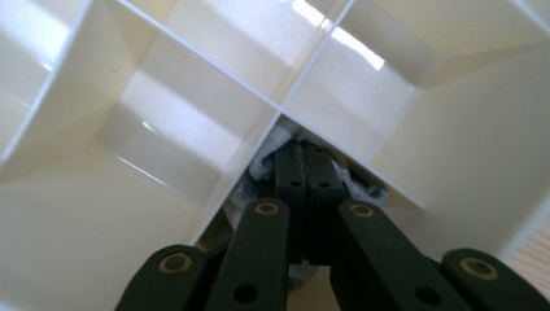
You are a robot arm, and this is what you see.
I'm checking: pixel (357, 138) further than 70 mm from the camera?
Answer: yes
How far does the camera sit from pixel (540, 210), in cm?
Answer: 6.2 cm
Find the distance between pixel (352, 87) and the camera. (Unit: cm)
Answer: 12.7 cm
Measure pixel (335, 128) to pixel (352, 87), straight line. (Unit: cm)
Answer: 2.0 cm
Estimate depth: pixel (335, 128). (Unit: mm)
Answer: 131 mm
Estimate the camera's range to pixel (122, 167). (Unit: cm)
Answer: 12.4 cm
